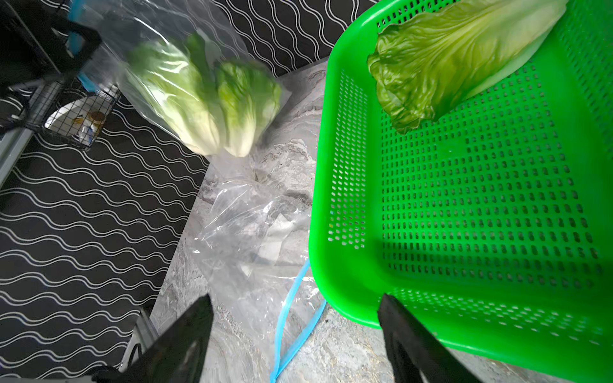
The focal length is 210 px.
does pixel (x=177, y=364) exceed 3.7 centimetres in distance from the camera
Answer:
Yes.
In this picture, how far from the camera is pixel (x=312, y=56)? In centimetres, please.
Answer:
55.1 centimetres.
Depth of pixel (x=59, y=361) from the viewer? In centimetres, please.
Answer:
53.6 centimetres.
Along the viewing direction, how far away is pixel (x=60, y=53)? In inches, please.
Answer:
10.2 inches.
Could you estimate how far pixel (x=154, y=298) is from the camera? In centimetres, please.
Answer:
68.3 centimetres.
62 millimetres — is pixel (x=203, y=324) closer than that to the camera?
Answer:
No.
